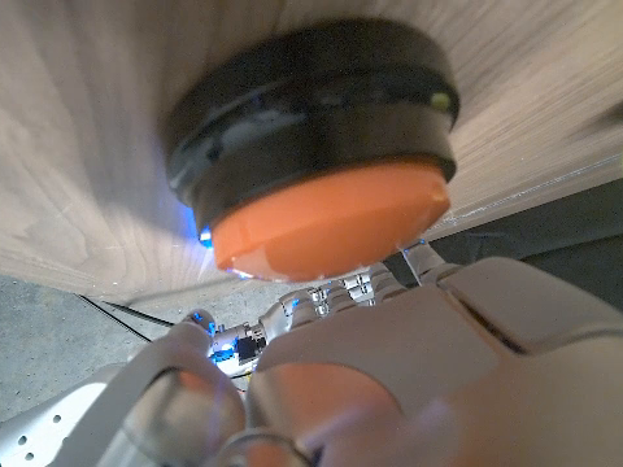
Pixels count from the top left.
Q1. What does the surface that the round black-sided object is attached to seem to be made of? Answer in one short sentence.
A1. It seems to be made of wood or a wood-look laminate.

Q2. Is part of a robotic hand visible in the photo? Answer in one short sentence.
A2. Yes, part of a robotic hand is visible.

Q3. Where along the depth axis is the button seen at (319, 213), counting from the camera?
A3. ~61 mm

Q4. Distance of the point at (589, 46) from the lens?
A4. ~89 mm

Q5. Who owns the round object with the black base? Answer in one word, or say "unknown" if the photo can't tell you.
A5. Unknown

